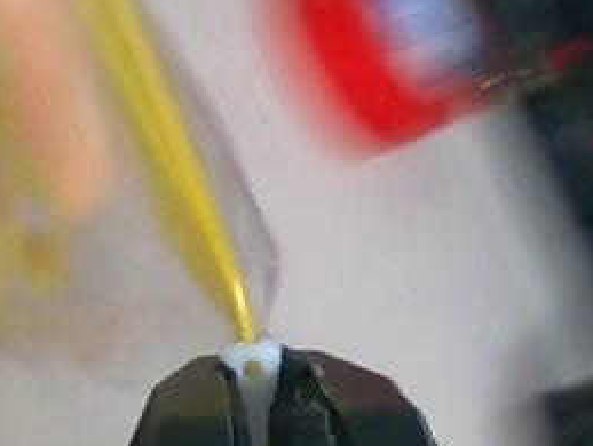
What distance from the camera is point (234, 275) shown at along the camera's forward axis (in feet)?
0.35

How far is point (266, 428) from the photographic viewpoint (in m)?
0.08

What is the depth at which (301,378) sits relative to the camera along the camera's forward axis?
3.54 inches

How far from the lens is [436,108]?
42.0 cm

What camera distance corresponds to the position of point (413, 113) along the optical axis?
0.42m

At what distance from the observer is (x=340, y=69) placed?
15.92 inches

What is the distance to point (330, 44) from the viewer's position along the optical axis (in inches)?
15.90

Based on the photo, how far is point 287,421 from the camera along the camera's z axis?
8.0 cm
